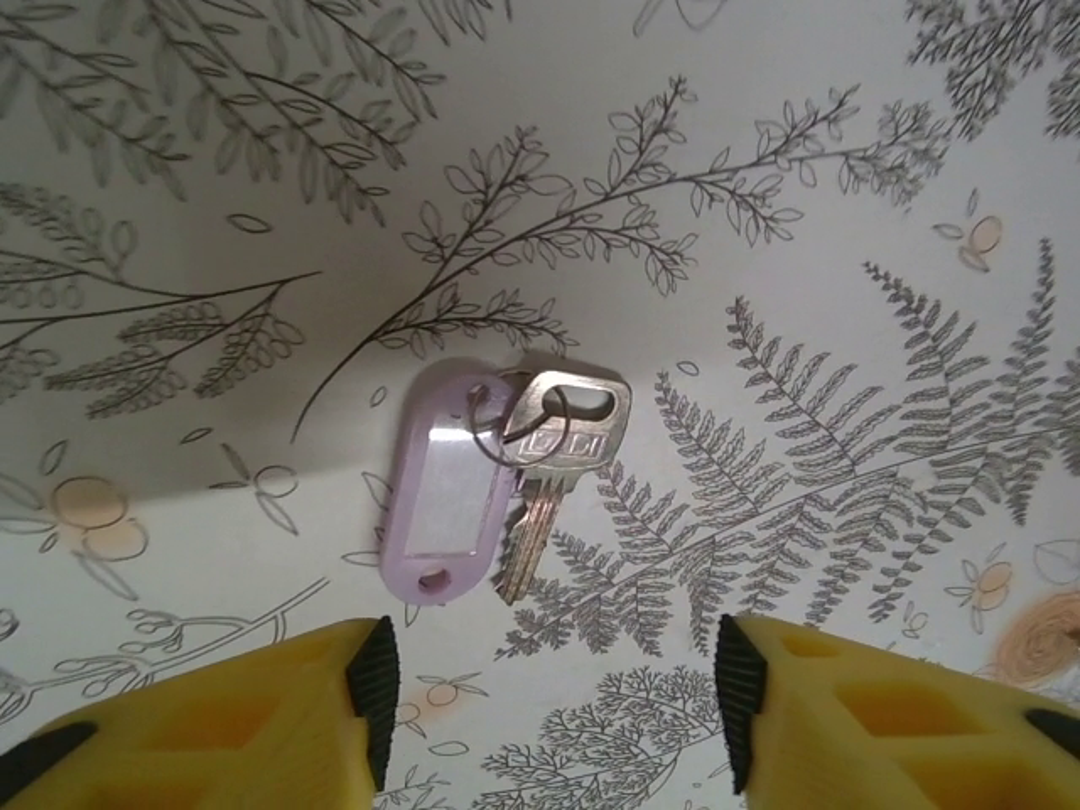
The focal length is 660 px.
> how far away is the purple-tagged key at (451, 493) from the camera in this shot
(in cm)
About 11.9 cm from the camera.
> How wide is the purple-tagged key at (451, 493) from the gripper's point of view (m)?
Looks like 0.022 m.
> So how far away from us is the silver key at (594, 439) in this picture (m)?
Looks like 0.127 m.
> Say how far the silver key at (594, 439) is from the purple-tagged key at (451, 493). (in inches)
That's roughly 1.2 in.
